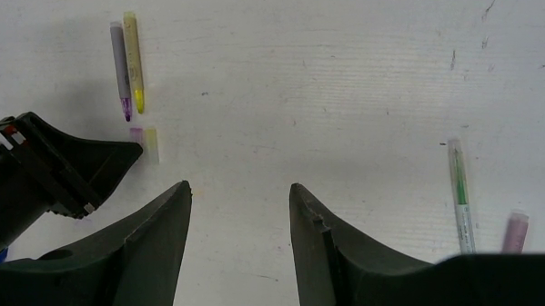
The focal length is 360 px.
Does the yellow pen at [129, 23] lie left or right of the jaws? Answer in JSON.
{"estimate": "left"}
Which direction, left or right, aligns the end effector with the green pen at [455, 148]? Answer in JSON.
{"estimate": "right"}
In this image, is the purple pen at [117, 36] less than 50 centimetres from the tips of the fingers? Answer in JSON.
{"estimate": true}
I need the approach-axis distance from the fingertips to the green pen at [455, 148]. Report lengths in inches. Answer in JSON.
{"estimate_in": 4.2}
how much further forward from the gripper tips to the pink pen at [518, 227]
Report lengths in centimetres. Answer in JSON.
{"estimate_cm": 5.2}
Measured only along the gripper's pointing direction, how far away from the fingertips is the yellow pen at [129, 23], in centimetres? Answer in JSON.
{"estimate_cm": 25.5}
